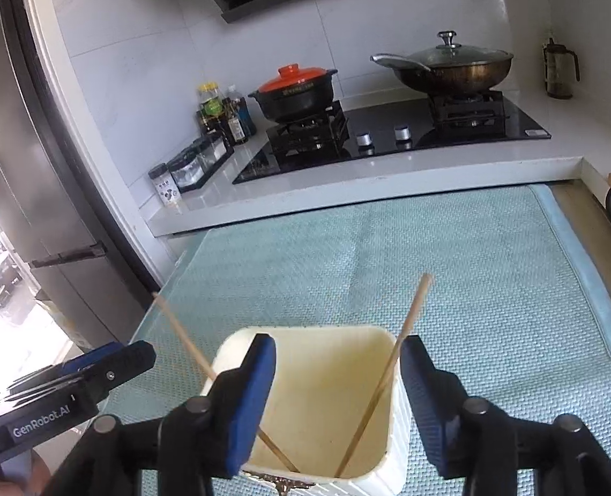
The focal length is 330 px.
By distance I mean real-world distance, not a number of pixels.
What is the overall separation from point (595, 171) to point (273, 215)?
0.659 metres

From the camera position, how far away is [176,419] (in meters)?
0.074

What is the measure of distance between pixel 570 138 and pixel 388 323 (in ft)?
1.882

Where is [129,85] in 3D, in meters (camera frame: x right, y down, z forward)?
(-0.512, -0.459, 0.761)

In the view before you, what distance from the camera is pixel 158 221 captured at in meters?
0.818

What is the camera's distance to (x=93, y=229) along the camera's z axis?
2.661ft

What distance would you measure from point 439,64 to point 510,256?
447 millimetres

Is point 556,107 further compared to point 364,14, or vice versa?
point 364,14

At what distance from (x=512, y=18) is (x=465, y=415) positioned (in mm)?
1193

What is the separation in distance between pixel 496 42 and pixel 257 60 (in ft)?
2.704

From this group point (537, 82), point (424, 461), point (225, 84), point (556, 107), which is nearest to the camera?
point (424, 461)

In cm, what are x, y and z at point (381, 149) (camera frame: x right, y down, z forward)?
(16.2, -21.5, 68.2)

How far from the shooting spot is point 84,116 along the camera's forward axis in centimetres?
61.9

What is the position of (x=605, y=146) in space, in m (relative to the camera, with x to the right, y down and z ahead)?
(0.610, -0.218, 0.442)

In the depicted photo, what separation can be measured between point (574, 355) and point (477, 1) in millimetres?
1049

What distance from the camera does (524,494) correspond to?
18.4 centimetres

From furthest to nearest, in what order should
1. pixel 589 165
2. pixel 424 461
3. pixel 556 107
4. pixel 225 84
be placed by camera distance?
pixel 225 84
pixel 556 107
pixel 589 165
pixel 424 461

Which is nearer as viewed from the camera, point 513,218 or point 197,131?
point 513,218

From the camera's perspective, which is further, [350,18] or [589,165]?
[350,18]

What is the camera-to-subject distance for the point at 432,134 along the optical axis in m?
0.684

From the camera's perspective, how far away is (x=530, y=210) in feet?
1.536

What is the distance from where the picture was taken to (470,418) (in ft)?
0.227

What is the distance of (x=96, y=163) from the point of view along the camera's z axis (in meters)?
0.666
